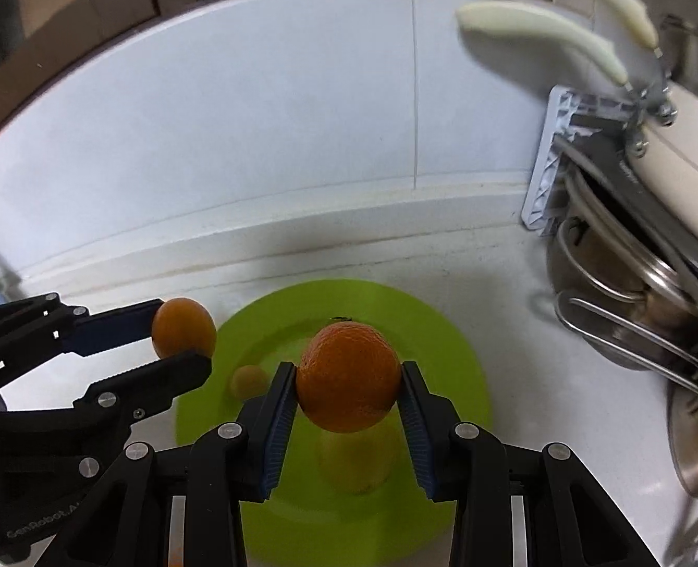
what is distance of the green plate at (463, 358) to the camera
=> 21.3 centimeters
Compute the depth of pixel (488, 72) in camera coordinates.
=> 21.2 centimeters
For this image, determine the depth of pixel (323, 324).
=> 25.6 centimeters
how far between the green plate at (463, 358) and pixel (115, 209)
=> 35.6 centimeters
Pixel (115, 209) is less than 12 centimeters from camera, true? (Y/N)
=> N
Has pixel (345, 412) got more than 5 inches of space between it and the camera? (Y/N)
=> N
